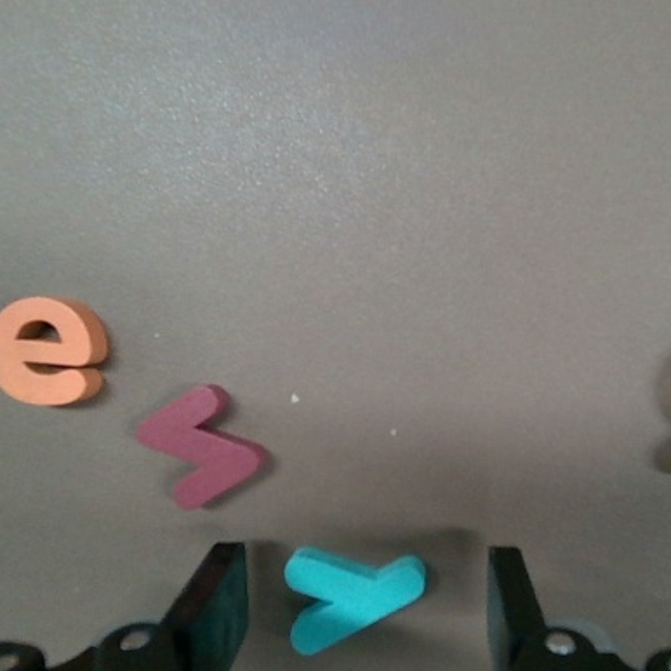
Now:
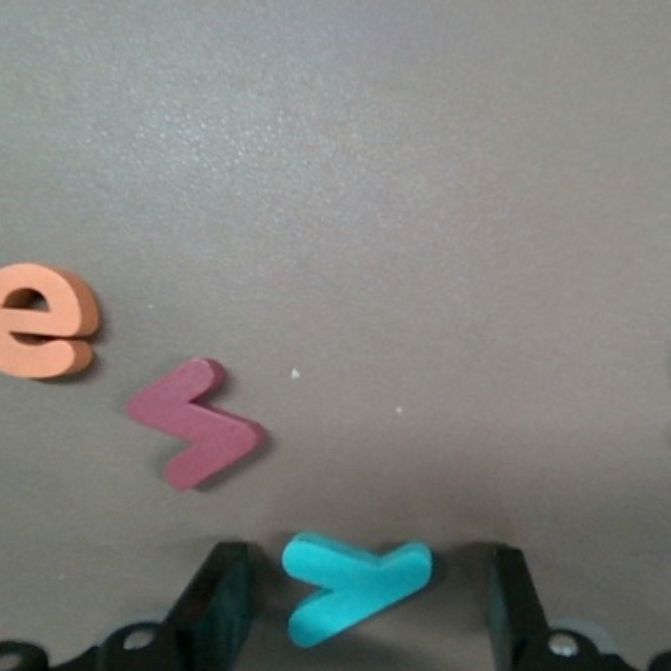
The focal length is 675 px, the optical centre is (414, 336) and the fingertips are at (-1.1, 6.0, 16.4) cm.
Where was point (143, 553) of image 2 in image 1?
[153, 567]
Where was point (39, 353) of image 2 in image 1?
[52, 382]
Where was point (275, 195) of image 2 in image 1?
[274, 228]
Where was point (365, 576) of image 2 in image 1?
[362, 589]
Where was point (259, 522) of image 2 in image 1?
[262, 537]
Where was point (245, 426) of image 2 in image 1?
[248, 449]
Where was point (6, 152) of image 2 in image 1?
[16, 187]
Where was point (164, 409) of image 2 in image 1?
[171, 433]
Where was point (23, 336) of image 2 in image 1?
[37, 365]
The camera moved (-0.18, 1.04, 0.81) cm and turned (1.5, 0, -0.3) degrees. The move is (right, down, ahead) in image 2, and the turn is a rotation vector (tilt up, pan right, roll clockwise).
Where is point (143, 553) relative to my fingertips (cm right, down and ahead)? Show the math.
Same point in image 1: (153, 567)
Lens distortion: small
Without the rotation = (153, 567) rotated by (-1.5, 0, 0.3) degrees = (149, 586)
Disparity in y = 586 − 553 = 33 px
Pixels from centre = 586 − 336 = 250 px
Depth = (focal length × move down − pixels from centre × move ahead) / disparity = (675 × 1.04 − 250 × 0.81) / 33 = (702 − 202.5) / 33 = 499.5 / 33 = 15.1 cm
Right of the camera = (x − centre x) × depth / focal length = (143 − 414) × 15.1 / 675 = -6.1 cm
Down from the camera = (y − centre y) × depth / focal length = (553 − 336) × 15.1 / 675 = 4.9 cm
Offset = (right, down, depth) − fingertips = (-6.1, 4.9, 15.1) − (-1.1, 6.0, 16.4) = (-5.0, -1.1, -1.3) cm
Between the fingers? no
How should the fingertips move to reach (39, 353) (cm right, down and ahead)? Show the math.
Same point in image 1: (52, 382)
Lens distortion: small
Without the rotation = (52, 382) rotated by (-1.5, 0, 0.3) degrees = (51, 398)
Disparity in y = 398 − 353 = 45 px
Pixels from centre = 398 − 336 = 62 px
Depth = (focal length × move down − pixels from centre × move ahead) / disparity = (675 × 1.04 − 62 × 0.81) / 45 = (702 − 50.22) / 45 = 651.78 / 45 = 14.5 cm
Right of the camera = (x − centre x) × depth / focal length = (39 − 414) × 14.5 / 675 = -8.1 cm
Down from the camera = (y − centre y) × depth / focal length = (353 − 336) × 14.5 / 675 = 0.4 cm
Offset = (right, down, depth) − fingertips = (-8.1, 0.4, 14.5) − (-1.1, 6.0, 16.4) = (-7.0, -5.6, -1.9) cm
Between the fingers? no
